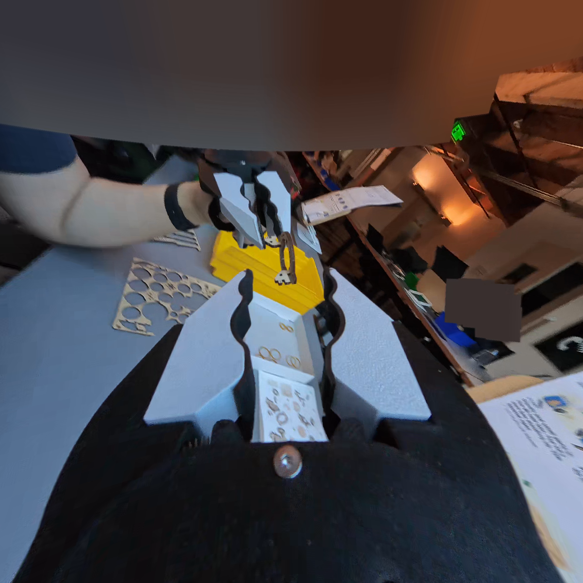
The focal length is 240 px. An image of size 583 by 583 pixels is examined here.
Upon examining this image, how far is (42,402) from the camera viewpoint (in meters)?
0.258

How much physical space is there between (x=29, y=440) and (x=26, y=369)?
7.7 centimetres

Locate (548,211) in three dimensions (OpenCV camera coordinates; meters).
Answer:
(4.260, -1.320, 4.049)

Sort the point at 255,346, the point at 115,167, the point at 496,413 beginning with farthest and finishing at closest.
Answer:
the point at 115,167, the point at 255,346, the point at 496,413

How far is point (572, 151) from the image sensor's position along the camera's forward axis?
361.8 cm

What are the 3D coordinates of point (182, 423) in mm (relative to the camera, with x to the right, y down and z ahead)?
(-27, 33, 61)

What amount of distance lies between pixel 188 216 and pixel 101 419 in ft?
1.081

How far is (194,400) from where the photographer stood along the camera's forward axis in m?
0.066

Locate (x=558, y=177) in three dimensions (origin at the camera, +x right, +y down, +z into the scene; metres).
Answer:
(4.751, -2.025, 4.356)

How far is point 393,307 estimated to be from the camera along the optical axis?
12.903 ft

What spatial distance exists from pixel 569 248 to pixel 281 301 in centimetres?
519.6

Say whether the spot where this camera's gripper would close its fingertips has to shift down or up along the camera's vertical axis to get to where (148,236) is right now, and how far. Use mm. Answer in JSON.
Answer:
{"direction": "up", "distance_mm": 69}

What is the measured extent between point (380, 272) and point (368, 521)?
8.461 feet

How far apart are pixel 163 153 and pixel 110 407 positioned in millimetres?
1083

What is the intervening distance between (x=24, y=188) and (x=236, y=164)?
250 mm

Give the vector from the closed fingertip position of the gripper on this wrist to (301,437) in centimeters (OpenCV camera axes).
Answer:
(1.8, 26.5, 26.9)

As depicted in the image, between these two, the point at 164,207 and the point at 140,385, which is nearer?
the point at 140,385

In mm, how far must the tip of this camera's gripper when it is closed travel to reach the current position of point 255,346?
391

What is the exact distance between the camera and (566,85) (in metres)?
2.824

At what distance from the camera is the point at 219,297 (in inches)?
4.23

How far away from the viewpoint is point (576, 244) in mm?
3624

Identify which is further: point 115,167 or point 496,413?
point 115,167

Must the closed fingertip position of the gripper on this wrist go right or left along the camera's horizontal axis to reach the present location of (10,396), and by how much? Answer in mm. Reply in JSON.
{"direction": "left", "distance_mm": 281}

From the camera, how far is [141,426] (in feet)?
0.198

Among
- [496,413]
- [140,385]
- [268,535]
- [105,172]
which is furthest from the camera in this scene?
[105,172]

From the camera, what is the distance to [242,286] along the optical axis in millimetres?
117

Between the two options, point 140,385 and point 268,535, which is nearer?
point 268,535
